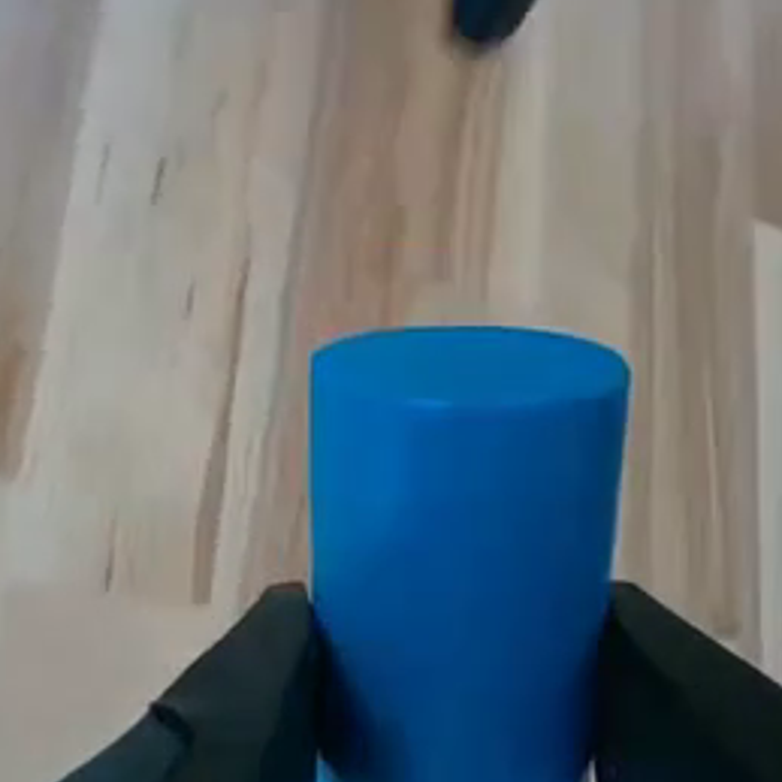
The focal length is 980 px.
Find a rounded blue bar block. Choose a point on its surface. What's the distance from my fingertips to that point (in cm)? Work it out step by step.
Where the fingertips would meet: pixel (453, 639), depth ≈ 11.0 cm
Rounded blue bar block: pixel (466, 415), depth ≈ 8.1 cm
Ahead = object depth − fingertip depth = 8.1 − 11.0 = -2.9 cm
Right of the fingertips ≈ -0.2 cm
Down from the fingertips ≈ -2.3 cm
Total distance = √(ahead² + right² + down²) = √((-2.9)² + (-0.2)² + (-2.3)²) = 3.7 cm
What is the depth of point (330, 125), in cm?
26.4
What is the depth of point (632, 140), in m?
0.31
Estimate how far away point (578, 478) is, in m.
0.09
